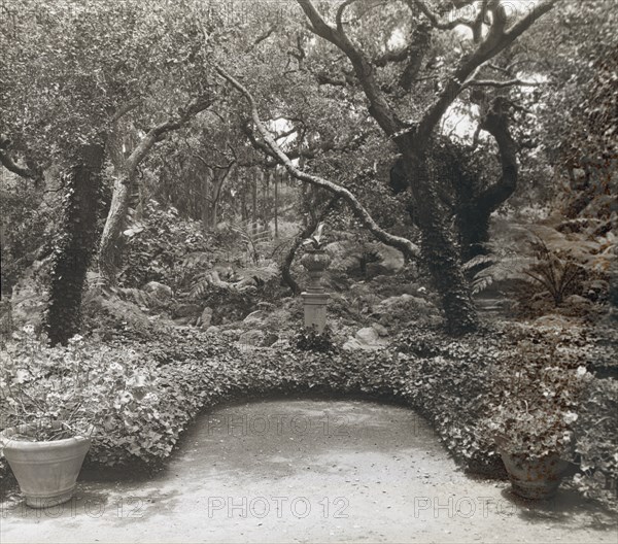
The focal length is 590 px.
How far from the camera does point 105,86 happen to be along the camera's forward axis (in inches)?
293

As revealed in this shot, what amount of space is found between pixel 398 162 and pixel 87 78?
9.63 metres

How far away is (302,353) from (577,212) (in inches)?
181

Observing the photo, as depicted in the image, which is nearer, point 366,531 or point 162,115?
point 366,531

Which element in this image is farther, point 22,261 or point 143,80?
point 22,261

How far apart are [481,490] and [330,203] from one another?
37.1 feet

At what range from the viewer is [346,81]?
1305 cm

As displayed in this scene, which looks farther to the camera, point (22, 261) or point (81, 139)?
point (22, 261)

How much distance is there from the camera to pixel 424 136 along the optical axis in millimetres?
9906

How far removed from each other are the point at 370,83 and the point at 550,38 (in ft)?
9.34

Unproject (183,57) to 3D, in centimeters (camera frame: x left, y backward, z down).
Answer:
(174, -816, -298)

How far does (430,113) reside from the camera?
9625 mm

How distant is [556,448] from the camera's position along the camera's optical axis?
4234 mm

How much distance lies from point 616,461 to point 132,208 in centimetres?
1349

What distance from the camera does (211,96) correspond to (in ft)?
37.2

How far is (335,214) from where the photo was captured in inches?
632

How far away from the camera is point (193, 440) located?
19.8ft

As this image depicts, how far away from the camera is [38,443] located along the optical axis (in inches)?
168

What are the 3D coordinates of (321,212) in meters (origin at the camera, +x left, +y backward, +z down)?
(-0.35, -15.77, -1.59)

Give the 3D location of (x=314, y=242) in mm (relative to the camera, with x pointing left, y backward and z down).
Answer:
(-99, -10250, -512)

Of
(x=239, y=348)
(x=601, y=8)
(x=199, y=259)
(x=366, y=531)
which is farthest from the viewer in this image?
(x=199, y=259)

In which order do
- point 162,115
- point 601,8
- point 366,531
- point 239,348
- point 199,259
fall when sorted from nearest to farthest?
point 366,531
point 601,8
point 239,348
point 162,115
point 199,259

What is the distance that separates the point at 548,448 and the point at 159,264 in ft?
39.3
